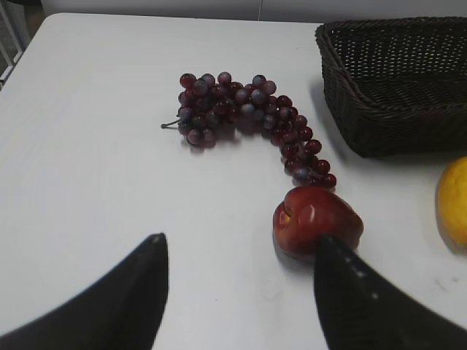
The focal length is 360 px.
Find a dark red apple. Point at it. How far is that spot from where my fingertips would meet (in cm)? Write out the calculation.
Where the fingertips would meet: at (242, 261), depth ≈ 12.0 cm
Dark red apple: at (317, 219), depth ≈ 32.7 cm
Ahead = object depth - fingertip depth = 32.7 - 12.0 = 20.7 cm
Right of the fingertips ≈ 7.3 cm
Down from the fingertips ≈ 1.8 cm
Distance = sqrt(ahead^2 + right^2 + down^2) = sqrt(20.7^2 + 7.3^2 + 1.8^2) = 22.0 cm
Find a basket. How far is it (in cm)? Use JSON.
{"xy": [398, 109], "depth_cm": 37.8}
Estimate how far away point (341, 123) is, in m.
0.48
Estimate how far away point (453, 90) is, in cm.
53.4
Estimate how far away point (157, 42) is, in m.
0.61
